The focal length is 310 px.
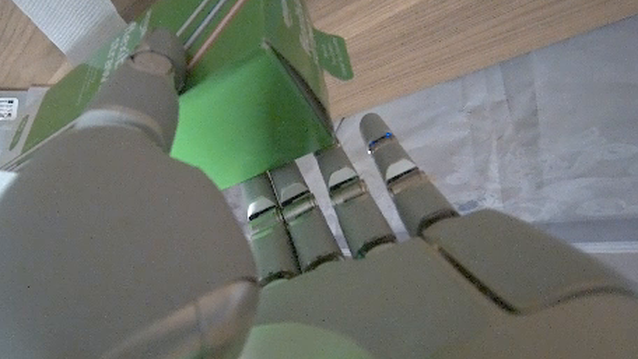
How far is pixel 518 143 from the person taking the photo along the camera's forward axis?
1.218 ft

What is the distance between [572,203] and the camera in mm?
335

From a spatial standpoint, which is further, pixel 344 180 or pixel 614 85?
pixel 614 85

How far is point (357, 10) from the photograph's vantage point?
0.287 meters

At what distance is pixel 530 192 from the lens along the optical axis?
35.5 centimetres

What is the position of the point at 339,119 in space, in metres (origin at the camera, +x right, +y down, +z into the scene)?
(0.029, -0.088, 0.507)

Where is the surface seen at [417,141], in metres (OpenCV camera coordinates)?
(0.128, -0.046, 0.435)

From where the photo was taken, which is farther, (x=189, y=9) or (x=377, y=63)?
(x=377, y=63)

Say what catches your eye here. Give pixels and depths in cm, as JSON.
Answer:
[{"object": "green package", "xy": [242, 92], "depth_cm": 10.4}]

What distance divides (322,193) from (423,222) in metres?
0.404

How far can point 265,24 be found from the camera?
96 mm

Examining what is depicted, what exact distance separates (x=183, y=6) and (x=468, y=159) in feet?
1.176

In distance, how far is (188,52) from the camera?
11.1cm

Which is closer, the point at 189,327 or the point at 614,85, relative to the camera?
the point at 189,327

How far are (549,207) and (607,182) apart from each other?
0.157 feet

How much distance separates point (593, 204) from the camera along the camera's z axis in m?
0.326

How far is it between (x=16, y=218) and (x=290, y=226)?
9.4 centimetres

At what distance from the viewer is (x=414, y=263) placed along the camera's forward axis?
0.071 m
